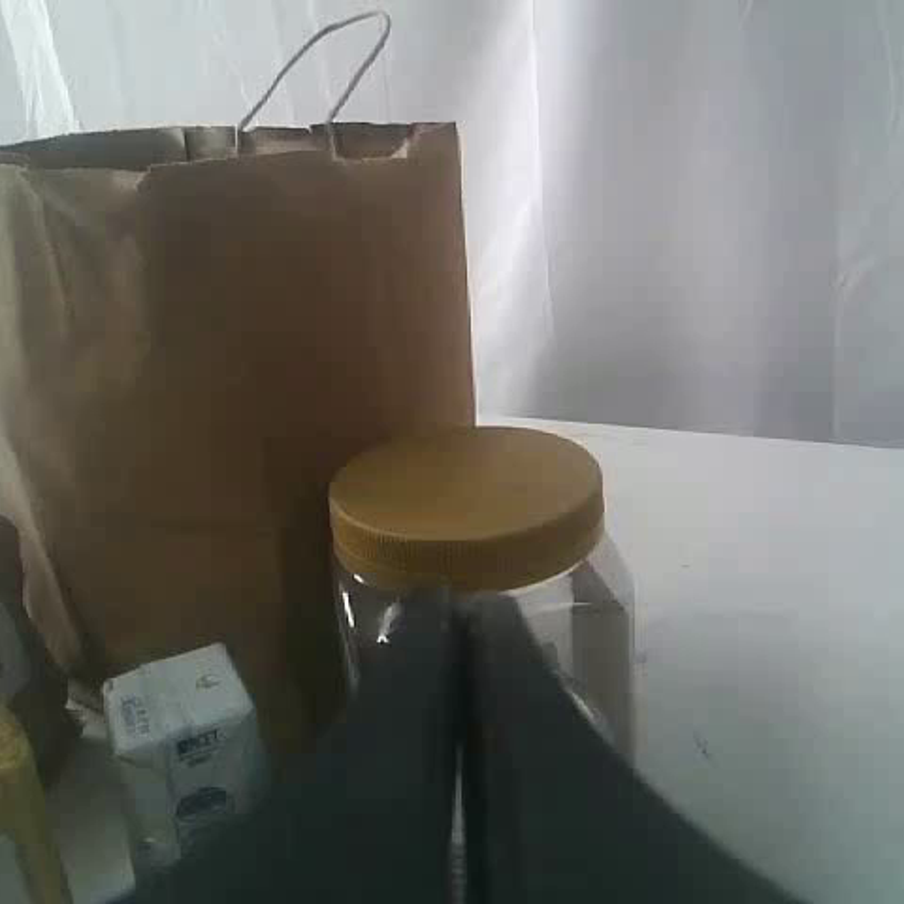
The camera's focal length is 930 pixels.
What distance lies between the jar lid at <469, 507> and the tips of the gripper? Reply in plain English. 17.6 centimetres.
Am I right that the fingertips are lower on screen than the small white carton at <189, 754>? No.
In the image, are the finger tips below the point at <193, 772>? No.
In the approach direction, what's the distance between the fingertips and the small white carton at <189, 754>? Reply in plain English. 13.7 centimetres in the pointing direction.
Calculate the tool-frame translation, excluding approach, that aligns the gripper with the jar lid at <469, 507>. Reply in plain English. You'd move 0.4 centimetres right and 6.1 centimetres down.
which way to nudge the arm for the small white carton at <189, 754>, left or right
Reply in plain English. Left, I think.
